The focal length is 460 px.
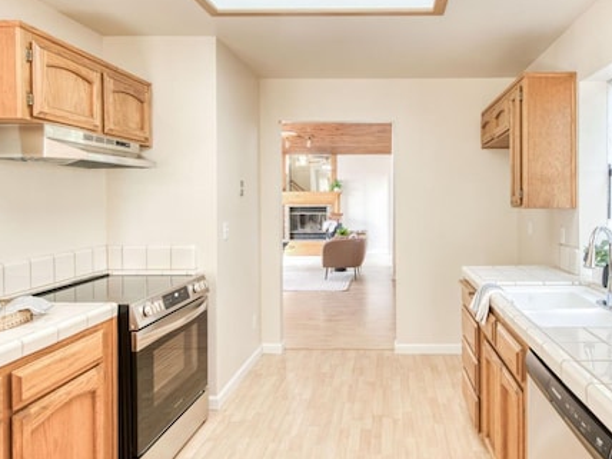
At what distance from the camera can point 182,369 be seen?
2.72 meters

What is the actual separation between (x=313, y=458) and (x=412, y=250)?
211cm

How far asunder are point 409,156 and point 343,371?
1.96m

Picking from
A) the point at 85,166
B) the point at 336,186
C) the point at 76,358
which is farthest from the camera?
the point at 336,186

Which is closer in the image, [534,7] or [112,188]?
[534,7]

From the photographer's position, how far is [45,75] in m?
2.28

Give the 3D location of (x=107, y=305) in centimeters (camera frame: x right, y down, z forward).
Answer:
(-87, 34, 222)

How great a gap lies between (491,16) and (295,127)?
188 inches

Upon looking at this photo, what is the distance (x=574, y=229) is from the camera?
2.72 meters

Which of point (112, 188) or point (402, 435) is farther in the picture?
point (112, 188)

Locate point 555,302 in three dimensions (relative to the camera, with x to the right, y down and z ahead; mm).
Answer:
(1340, 392, 2334)

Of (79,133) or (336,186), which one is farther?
(336,186)

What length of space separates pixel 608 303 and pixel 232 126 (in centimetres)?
270

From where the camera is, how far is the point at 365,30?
293cm

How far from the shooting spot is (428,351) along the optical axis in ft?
13.6

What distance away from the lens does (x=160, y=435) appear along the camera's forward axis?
2.49m

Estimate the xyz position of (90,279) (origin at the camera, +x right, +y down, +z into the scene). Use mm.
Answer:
(-1267, 298, 2972)

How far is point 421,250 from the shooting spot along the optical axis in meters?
4.13

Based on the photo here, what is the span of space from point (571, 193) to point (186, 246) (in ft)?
8.12

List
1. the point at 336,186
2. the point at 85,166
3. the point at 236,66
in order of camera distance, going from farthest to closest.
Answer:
1. the point at 336,186
2. the point at 236,66
3. the point at 85,166

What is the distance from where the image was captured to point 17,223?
2563 mm

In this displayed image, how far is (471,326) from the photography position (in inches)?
108

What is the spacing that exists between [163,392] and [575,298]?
2.21 metres
